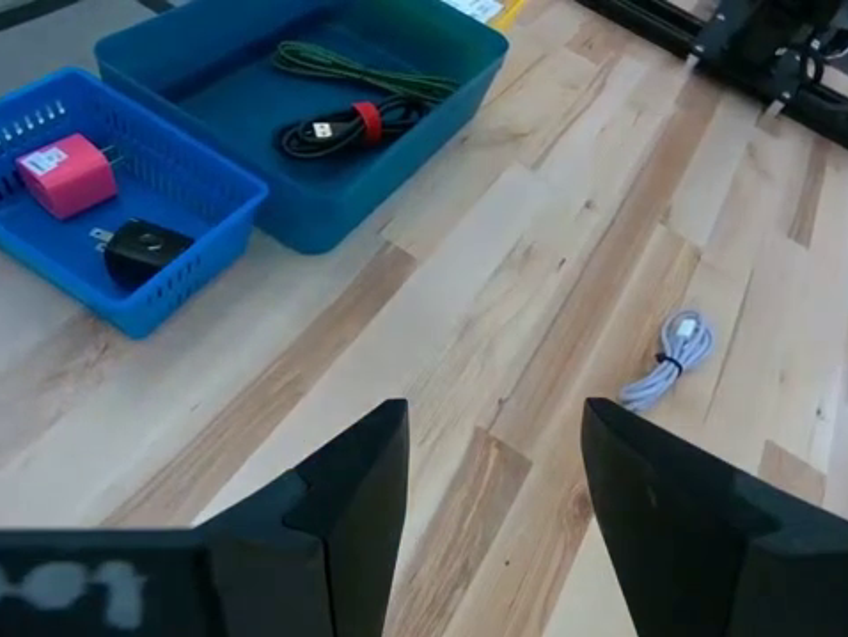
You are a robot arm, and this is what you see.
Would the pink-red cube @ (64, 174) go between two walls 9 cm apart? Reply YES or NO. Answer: YES
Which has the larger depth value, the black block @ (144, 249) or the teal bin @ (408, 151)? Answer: teal bin
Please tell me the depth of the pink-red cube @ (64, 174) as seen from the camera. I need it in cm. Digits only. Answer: 32.8
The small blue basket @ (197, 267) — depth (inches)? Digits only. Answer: 12.4
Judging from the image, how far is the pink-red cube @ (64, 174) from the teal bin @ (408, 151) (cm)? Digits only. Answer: 20.7
